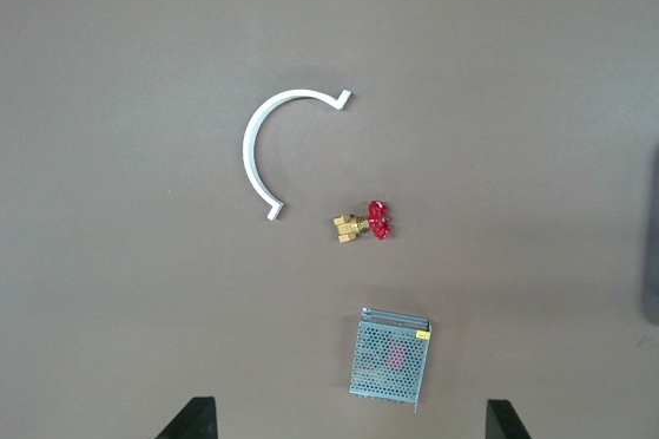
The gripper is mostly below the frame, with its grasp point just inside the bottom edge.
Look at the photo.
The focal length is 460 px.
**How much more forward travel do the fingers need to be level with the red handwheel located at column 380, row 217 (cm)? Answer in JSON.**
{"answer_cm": 43.6}

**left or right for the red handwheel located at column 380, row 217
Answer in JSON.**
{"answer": "right"}

